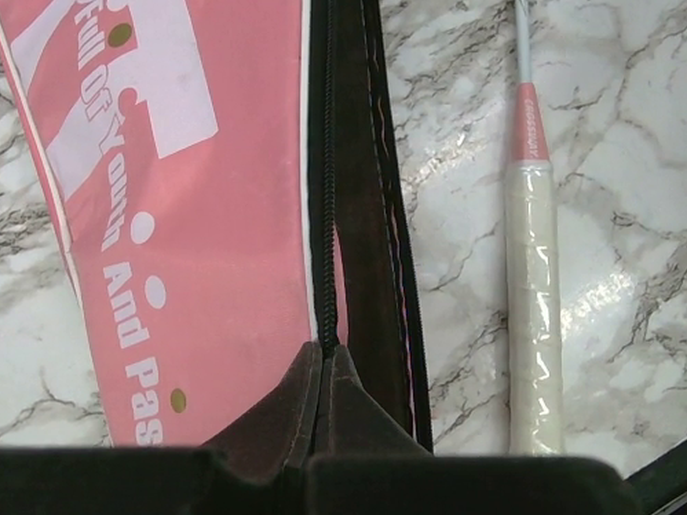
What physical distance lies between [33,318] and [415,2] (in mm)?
278

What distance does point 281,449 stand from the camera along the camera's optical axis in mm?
78

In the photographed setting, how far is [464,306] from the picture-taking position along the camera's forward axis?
0.979 ft

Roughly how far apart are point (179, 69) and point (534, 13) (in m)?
0.20

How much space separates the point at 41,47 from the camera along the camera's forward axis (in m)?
0.30

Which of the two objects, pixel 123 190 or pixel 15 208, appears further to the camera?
pixel 15 208

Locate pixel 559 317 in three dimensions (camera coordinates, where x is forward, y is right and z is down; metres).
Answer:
(0.284, 0.115, 0.032)

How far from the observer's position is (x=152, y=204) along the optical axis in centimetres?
26.0

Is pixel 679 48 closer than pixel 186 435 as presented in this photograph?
No

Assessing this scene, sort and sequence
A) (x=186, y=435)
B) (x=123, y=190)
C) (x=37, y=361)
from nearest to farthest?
(x=186, y=435), (x=123, y=190), (x=37, y=361)

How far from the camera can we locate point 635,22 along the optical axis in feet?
1.02

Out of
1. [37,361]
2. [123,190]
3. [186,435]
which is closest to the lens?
[186,435]

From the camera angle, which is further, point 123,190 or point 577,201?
point 577,201

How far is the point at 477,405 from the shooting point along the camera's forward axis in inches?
11.57

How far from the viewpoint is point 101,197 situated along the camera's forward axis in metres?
0.28

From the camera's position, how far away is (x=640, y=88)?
309mm

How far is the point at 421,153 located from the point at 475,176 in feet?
0.11

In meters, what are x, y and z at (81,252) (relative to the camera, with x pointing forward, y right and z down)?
(0.282, -0.137, -0.002)

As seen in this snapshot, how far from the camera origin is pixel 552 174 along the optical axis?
0.28 metres

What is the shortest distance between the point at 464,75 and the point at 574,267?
0.411ft

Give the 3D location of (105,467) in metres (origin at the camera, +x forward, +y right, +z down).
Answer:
(0.033, -0.015, 0.013)

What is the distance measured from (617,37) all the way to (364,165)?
16.4cm

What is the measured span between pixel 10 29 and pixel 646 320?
15.39 inches
